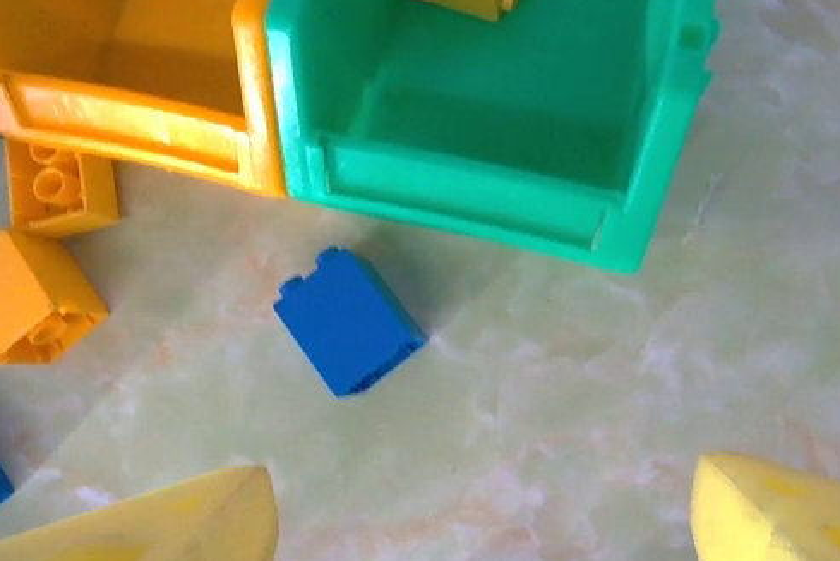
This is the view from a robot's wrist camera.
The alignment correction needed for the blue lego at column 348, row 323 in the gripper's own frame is 1.6 inches left and 1.9 inches down.
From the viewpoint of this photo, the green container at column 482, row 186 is 8.3 inches away.
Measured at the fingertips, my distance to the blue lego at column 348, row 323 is 5.2 inches.
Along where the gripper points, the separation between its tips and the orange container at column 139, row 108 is 6.1 inches.
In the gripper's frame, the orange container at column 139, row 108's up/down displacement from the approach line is 0.6 inches up.
